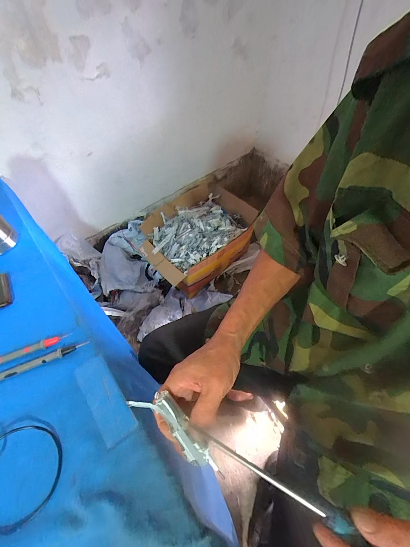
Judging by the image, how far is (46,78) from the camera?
0.582 metres

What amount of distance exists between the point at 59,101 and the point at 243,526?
134.7 cm

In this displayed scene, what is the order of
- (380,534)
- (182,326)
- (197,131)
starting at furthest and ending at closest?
(197,131)
(182,326)
(380,534)

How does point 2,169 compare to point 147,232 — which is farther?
point 147,232

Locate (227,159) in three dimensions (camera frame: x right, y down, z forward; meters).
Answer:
(0.120, -0.602, 1.223)

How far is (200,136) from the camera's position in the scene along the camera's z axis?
1.221 meters

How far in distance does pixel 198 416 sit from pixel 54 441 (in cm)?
18.4

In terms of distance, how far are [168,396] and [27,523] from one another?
0.615 ft

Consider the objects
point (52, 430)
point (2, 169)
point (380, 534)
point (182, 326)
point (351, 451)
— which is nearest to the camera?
point (380, 534)

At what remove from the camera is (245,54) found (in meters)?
0.965

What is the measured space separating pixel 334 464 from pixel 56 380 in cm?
43.8

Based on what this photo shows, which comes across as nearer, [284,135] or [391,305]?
[391,305]

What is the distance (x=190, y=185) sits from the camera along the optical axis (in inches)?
44.88

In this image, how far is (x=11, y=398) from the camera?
31.1 centimetres

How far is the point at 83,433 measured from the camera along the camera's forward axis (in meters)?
0.287

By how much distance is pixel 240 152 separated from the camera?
124.8 cm

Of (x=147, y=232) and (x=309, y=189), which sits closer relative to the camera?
(x=309, y=189)

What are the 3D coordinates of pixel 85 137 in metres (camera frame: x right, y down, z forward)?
(-0.382, -0.432, 0.737)

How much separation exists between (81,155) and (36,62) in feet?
0.750

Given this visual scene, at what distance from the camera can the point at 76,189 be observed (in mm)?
817

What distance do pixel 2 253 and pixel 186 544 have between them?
0.557 meters

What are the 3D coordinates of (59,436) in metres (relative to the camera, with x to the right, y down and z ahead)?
(-0.181, 0.202, 0.287)

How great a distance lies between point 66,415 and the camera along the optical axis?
29.9cm
